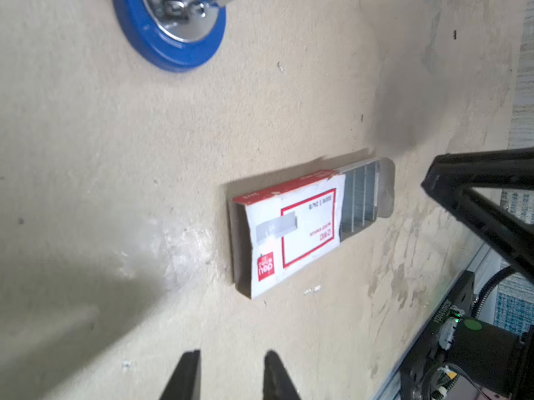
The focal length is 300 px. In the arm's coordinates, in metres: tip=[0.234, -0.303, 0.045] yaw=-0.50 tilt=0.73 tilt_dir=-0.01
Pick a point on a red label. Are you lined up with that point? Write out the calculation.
Red label: pixel (292, 232)
Where the gripper would land if lowered vertically: (176, 324)
Gap right in the image ~ 0.054 m
Gap up in the image ~ 0.028 m
Image right, in the arm's axes = (cos(yaw), sin(yaw)) = (cos(-0.50), sin(-0.50)) = (0.878, -0.479)
Image up, in the arm's axes = (-sin(yaw), cos(yaw)) = (0.479, 0.878)
Move = gap right * image right + gap up * image up = 0.054 * (0.878, -0.479) + 0.028 * (0.479, 0.878) = (0.061, -0.001) m
New position = tip + move = (0.234, -0.303) + (0.061, -0.001) = (0.295, -0.304) m
Distance to move = sqrt(0.061**2 + (-0.001)**2) = 0.061 m
Lined up (within 0.02 m)? 0.061 >= 0.02, so no
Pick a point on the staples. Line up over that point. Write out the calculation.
Staples: pixel (361, 198)
Where the gripper would land if lowered vertically: (176, 324)
Gap right in the image ~ 0.119 m
Gap up in the image ~ 0.037 m
Image right, in the arm's axes = (cos(yaw), sin(yaw)) = (cos(-0.50), sin(-0.50)) = (0.878, -0.479)
Image up, in the arm's axes = (-sin(yaw), cos(yaw)) = (0.479, 0.878)
Move = gap right * image right + gap up * image up = 0.119 * (0.878, -0.479) + 0.037 * (0.479, 0.878) = (0.122, -0.025) m
New position = tip + move = (0.234, -0.303) + (0.122, -0.025) = (0.356, -0.328) m
Distance to move = sqrt(0.122**2 + (-0.025)**2) = 0.125 m
Lined up before moving (within 0.02 m)? 0.125 >= 0.02, so no
